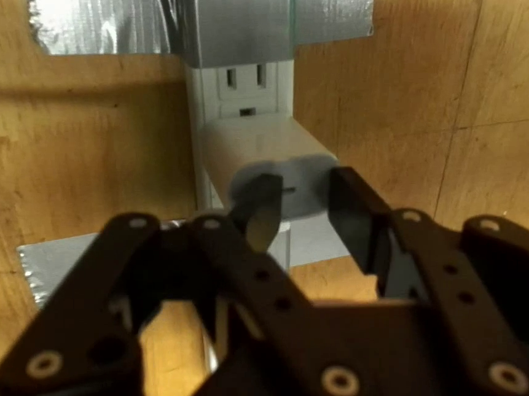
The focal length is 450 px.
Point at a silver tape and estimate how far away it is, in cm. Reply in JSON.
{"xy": [224, 9], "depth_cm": 17.4}
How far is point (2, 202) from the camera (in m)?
0.22
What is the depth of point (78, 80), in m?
0.20
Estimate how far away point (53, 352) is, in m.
0.08
